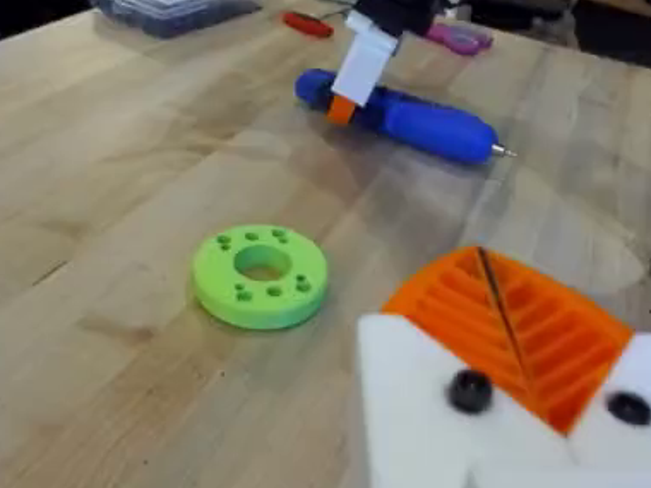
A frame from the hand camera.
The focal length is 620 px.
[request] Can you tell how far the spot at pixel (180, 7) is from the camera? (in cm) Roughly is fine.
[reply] Roughly 74 centimetres.
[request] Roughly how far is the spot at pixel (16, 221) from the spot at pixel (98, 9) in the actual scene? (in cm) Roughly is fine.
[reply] Roughly 44 centimetres.
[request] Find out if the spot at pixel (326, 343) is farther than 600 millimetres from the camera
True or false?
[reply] False.
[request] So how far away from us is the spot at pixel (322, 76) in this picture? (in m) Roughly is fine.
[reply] Roughly 0.63 metres.
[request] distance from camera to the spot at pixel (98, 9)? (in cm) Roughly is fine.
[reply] Roughly 79 centimetres.
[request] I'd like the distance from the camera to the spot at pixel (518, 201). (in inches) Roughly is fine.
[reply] Roughly 22 inches.
